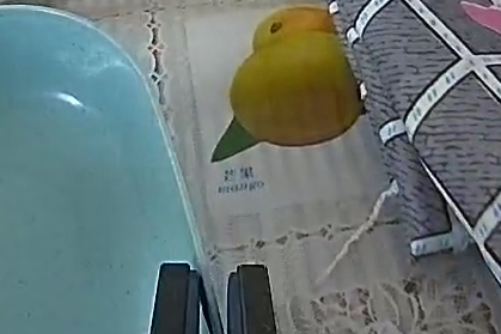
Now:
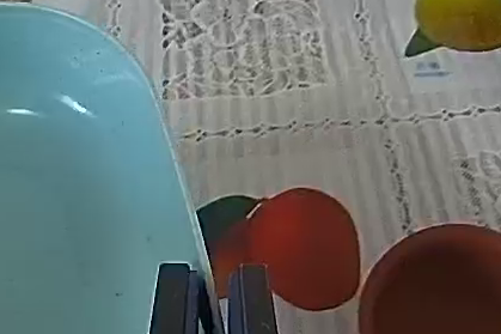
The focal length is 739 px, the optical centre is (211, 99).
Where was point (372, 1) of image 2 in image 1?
[177, 88]
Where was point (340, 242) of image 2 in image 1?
out of view
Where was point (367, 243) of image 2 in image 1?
out of view
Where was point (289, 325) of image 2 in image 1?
out of view
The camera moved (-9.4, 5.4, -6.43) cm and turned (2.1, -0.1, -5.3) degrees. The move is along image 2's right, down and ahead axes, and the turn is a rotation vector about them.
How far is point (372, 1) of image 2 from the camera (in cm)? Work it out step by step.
In image 1: (177, 88)
Lens distortion: small
Without the rotation = (177, 88) rotated by (-2.1, 0.1, 5.3) degrees = (178, 112)
Shift in x = 178 - 372 = -194 px
Pixels from centre = 178 - 211 = -33 px
Depth = (focal length * move right - pixels from centre * move ahead) / shift = (739 * (-9.4) - (-33) * (-6.43)) / (-194) = (-6946.6 - 212.19) / (-194) = -7158.79 / (-194) = 36.9 cm
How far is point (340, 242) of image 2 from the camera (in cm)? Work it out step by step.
In image 1: out of view, so can't triangulate
Depth: about 28.1 cm
